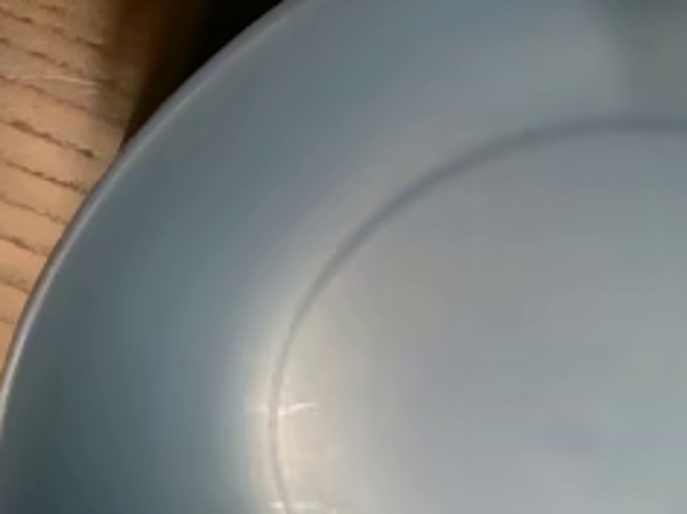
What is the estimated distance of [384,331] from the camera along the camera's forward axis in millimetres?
176

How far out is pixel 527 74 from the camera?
157mm

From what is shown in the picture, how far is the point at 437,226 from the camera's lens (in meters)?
0.169

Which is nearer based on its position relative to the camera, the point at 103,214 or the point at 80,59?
the point at 103,214

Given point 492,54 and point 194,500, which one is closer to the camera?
point 492,54

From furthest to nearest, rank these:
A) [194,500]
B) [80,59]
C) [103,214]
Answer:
[194,500]
[80,59]
[103,214]

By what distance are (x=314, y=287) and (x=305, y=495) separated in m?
0.045

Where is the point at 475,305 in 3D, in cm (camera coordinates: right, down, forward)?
(2.2, 0.9, 17.5)

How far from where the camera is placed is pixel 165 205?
5.01 inches

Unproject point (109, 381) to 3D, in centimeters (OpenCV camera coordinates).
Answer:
(-3.7, 2.0, 14.6)

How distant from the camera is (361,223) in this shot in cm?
16.6

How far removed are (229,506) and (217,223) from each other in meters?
0.065

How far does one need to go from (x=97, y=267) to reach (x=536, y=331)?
0.282 feet

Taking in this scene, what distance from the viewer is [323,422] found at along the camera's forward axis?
18.2 cm

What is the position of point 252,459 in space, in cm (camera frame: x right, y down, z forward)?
(-1.8, 3.9, 18.1)

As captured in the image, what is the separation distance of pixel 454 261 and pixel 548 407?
3.5cm

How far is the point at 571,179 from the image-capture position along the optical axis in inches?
6.62

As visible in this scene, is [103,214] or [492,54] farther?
[492,54]

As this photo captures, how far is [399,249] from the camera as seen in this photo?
6.68 inches

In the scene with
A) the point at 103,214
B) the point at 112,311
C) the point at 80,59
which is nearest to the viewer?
the point at 103,214

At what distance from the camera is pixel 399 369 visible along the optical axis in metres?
0.179

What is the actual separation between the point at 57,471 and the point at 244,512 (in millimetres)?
51
